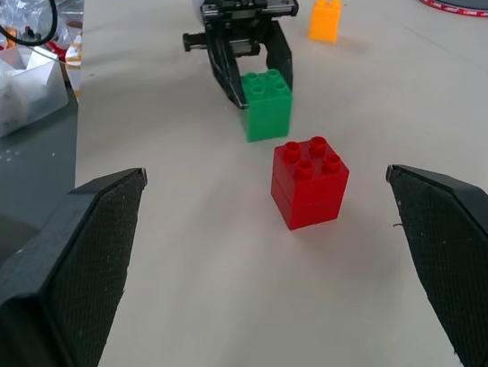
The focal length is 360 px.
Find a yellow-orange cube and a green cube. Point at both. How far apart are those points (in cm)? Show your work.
Yellow-orange cube: pixel (326, 14), depth ~ 39.9 cm
Green cube: pixel (266, 116), depth ~ 25.6 cm
Offset across the image ~ 14.7 cm
Depth offset = 39.9 - 25.6 = 14.3 cm
Total distance = sqrt(offset across the image**2 + depth offset**2) = sqrt(14.7**2 + 14.3**2) = 20.5 cm
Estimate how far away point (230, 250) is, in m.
0.192
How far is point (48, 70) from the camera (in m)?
1.354
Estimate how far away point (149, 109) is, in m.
0.298
